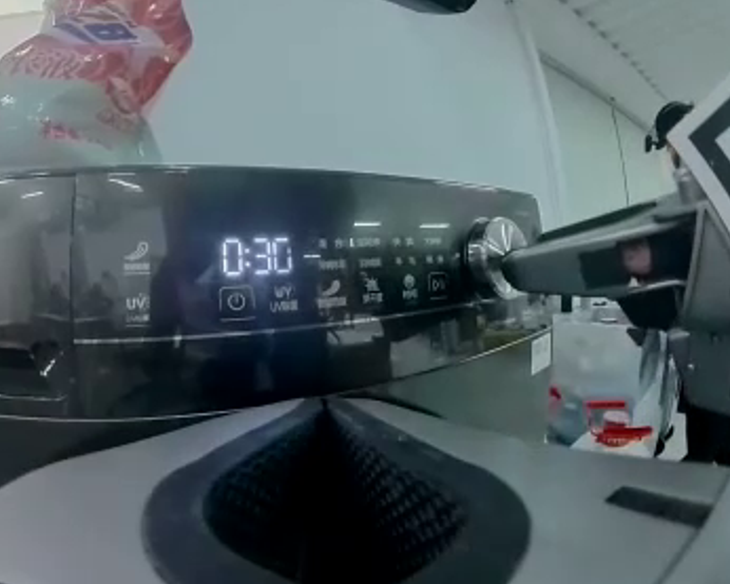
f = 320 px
Prompt: camera to the spot at pixel (496, 57) distance pls
Answer in cm. Return JSON.
Response: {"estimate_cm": 139.7}

Prompt: Which is closer to the camera if you compare the spot at pixel (283, 361) and the spot at pixel (317, 47)? Return JSON.
Response: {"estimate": "spot at pixel (283, 361)"}

Prompt: Looking at this photo, what's the depth of the spot at pixel (285, 70), in cm? Return JSON.
Response: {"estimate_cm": 90.3}

Prompt: What's the range from the camera to the spot at pixel (298, 251), in cm? Return JSON.
Response: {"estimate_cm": 17.8}

Prompt: what is distance of the spot at pixel (562, 15) to the camera
Answer in cm. Return JSON.
Response: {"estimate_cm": 163.6}

Prompt: How far into the scene is the spot at pixel (351, 283), counting from the camera, in cm? Return JSON.
Response: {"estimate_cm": 19.5}

Prompt: The spot at pixel (298, 251) and the spot at pixel (285, 70): distance, in cm? Return JSON.
Response: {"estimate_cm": 105.2}

